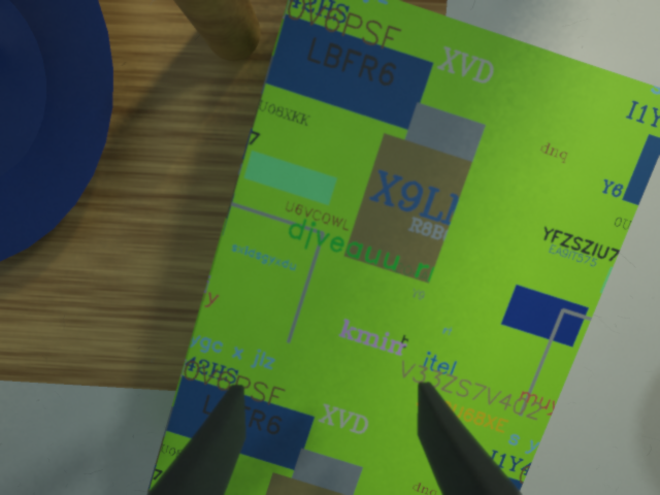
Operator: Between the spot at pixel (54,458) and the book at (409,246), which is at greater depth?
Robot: The spot at pixel (54,458) sits farther back.
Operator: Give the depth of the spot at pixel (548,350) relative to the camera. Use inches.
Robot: Looks like 5.3 in.
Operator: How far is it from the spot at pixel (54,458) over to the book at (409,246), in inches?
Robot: Looks like 8.3 in.
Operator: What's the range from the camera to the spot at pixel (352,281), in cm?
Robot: It's 13.3 cm away.
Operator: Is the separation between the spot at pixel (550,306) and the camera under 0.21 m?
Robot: Yes.
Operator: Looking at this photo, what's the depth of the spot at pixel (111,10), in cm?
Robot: Roughly 15.4 cm from the viewpoint.
